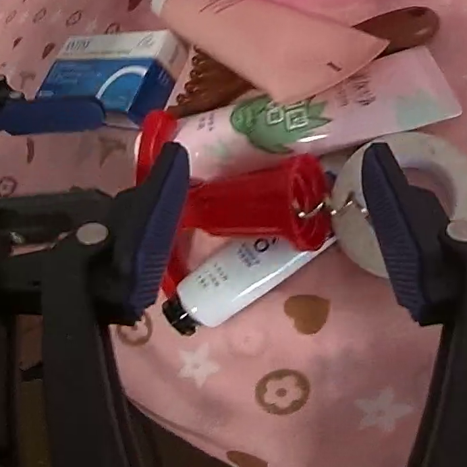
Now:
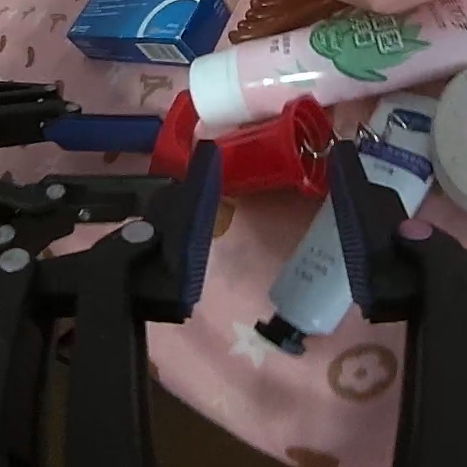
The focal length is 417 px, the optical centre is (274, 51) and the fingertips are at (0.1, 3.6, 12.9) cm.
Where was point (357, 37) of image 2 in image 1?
[269, 116]
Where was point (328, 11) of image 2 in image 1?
[249, 88]
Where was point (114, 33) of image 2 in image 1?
[75, 96]
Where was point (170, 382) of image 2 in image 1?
[134, 394]
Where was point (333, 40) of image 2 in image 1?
[249, 119]
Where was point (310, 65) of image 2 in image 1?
[229, 141]
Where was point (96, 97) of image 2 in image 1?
[63, 156]
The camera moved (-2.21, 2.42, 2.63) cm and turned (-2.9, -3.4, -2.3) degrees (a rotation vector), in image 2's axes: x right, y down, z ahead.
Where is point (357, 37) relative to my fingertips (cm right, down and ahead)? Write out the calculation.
Match in image 1: (269, 116)
Lens distortion: small
With the camera's turn undone = (269, 116) rotated by (2.9, 3.4, 2.3) degrees = (292, 95)
Shift in x = 292 - 357 = -65 px
Pixels from centre = 292 - 274 = 18 px
Depth = (focal length * move right - pixels from centre * move ahead) / shift = (417 * (-2.21) - 18 * 2.63) / (-65) = (-921.57 - 47.34) / (-65) = -968.91 / (-65) = 14.9 cm
Right of the camera = (x - centre x) * depth / focal length = (357 - 274) * 14.9 / 417 = 3.0 cm
Down from the camera = (y - centre y) * depth / focal length = (37 - 51) * 14.9 / 417 = -0.5 cm
Offset = (right, down, depth) - fingertips = (3.0, -0.5, 14.9) - (0.1, 3.6, 12.9) = (2.9, -4.1, 2.0) cm
Between the fingers? no
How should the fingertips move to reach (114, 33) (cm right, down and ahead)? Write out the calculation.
Match in image 1: (75, 96)
Lens distortion: too large to triangulate
Depth by eye ~ 21.9 cm
Right of the camera ~ -8.8 cm
Down from the camera ~ -1.0 cm
Offset = (right, down, depth) - fingertips = (-8.8, -1.0, 21.9) - (0.1, 3.6, 12.9) = (-8.9, -4.6, 9.0) cm
Between the fingers? no
